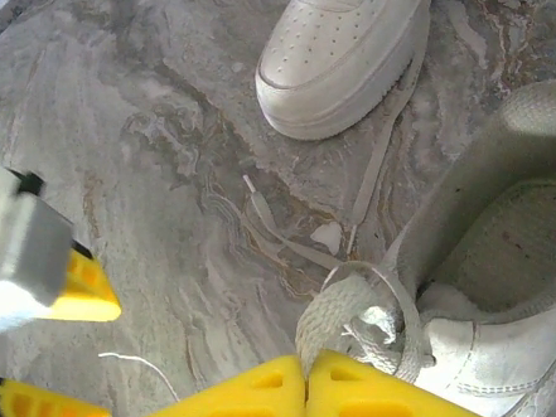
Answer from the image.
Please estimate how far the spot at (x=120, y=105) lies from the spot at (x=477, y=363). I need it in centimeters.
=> 38.0 cm
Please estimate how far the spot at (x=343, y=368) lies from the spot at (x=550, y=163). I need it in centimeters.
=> 15.6 cm
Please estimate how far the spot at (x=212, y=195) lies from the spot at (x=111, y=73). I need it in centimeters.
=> 20.0 cm
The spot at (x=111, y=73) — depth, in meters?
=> 0.470 m
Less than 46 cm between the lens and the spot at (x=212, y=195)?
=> Yep
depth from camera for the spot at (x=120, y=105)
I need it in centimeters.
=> 44.2 cm
